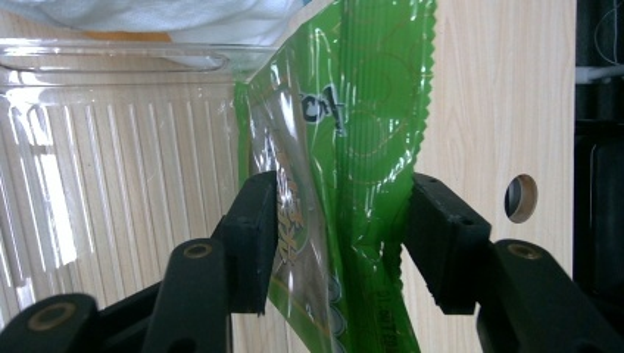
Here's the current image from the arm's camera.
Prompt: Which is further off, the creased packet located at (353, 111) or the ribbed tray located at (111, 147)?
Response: Farther: the ribbed tray

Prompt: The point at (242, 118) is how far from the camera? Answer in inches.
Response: Roughly 7.3 inches.

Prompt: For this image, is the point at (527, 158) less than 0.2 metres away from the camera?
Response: No

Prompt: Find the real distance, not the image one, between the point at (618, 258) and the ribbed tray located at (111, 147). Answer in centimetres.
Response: About 106.1 centimetres apart.

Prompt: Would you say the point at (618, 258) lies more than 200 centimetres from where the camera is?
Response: No

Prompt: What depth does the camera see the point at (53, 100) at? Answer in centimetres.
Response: Around 16.9 centimetres.

